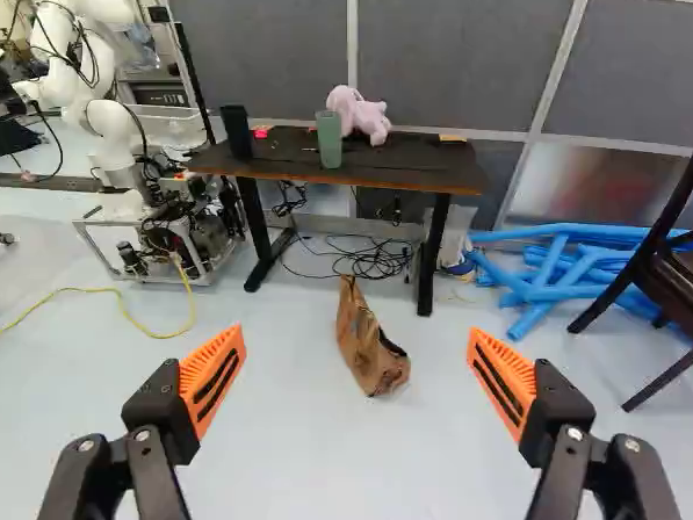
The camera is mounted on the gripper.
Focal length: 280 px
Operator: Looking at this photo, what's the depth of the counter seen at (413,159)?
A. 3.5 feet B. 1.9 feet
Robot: A
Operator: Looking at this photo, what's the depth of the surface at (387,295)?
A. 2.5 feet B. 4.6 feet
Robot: B
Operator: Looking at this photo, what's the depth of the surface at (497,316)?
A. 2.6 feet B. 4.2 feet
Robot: B
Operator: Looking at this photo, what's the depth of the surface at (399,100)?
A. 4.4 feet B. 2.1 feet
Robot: A
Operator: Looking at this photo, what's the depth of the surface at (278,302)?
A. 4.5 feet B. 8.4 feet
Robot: A
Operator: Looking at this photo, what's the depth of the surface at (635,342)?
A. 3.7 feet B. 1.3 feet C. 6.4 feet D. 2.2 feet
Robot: A
